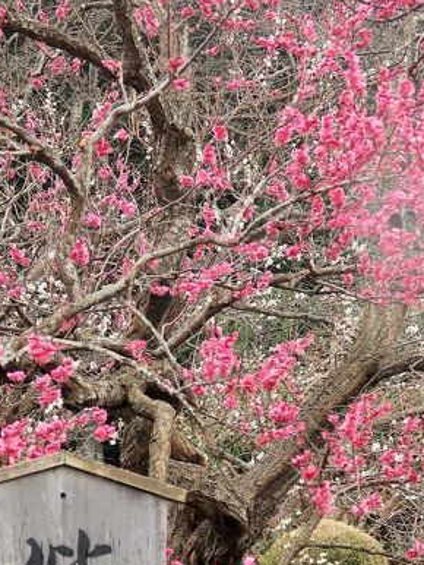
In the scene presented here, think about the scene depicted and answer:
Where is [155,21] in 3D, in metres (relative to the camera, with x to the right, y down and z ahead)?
(-0.27, -1.25, 5.88)

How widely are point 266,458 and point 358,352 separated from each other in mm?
626

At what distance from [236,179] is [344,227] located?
2.88 metres

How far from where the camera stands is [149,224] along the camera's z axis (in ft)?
18.1

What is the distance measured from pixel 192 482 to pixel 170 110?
5.32ft

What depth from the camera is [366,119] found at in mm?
4475

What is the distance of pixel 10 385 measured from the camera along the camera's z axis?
408cm

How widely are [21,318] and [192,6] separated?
1541mm

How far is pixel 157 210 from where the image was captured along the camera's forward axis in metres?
4.80

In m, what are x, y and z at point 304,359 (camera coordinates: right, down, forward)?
(0.61, 0.51, 8.06)

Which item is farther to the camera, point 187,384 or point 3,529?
point 187,384

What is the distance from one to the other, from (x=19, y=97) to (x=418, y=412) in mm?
4247

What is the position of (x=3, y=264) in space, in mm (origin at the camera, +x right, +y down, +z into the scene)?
(-1340, -118, 7783)

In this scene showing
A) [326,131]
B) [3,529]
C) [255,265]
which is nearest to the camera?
[3,529]

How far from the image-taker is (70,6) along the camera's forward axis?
6355mm

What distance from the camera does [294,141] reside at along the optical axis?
744 cm

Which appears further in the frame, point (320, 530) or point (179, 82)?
point (320, 530)

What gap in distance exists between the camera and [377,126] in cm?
445

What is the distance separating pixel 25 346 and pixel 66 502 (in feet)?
2.47

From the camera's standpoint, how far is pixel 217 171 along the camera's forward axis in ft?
17.8

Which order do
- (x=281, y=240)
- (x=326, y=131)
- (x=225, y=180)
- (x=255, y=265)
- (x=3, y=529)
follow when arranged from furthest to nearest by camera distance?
1. (x=281, y=240)
2. (x=255, y=265)
3. (x=225, y=180)
4. (x=326, y=131)
5. (x=3, y=529)

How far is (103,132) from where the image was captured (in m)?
4.07
